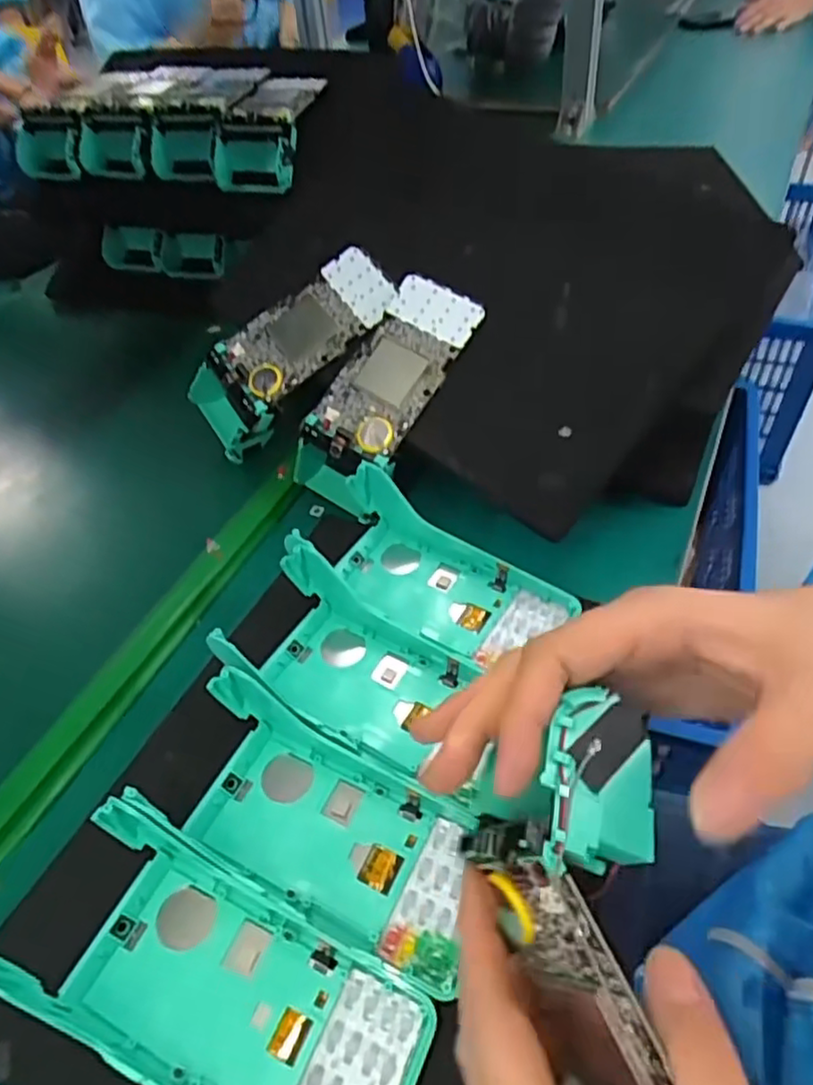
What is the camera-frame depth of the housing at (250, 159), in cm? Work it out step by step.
Edge pixels: (213, 158), (295, 158)
True size across the line of sight ≈ 7.3 cm
Apparent size = 295 - 213 = 82 px
Focal length ≈ 660 px
Distance from the camera = focal length · true size / apparent size = 660 · 7.3 / 82 = 58.8 cm
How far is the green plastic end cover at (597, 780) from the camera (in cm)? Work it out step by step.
Edge pixels: (597, 687), (597, 875)
True size across the line of sight ≈ 6.2 cm
Apparent size = 875 - 687 = 188 px
Distance from the camera = focal length · true size / apparent size = 660 · 6.2 / 188 = 21.8 cm
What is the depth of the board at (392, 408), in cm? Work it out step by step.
Edge pixels: (442, 287), (319, 496)
True size across the line of sight ≈ 17.0 cm
Apparent size = √((442 - 319)² + (496 - 287)²) = 243 px
Distance from the camera = focal length · true size / apparent size = 660 · 17.0 / 243 = 46.2 cm
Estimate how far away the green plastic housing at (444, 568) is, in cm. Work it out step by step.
Edge pixels: (350, 475), (566, 621)
True size across the line of sight ≈ 16.1 cm
Apparent size = √((566 - 350)² + (621 - 475)²) = 261 px
Distance from the camera = focal length · true size / apparent size = 660 · 16.1 / 261 = 40.7 cm
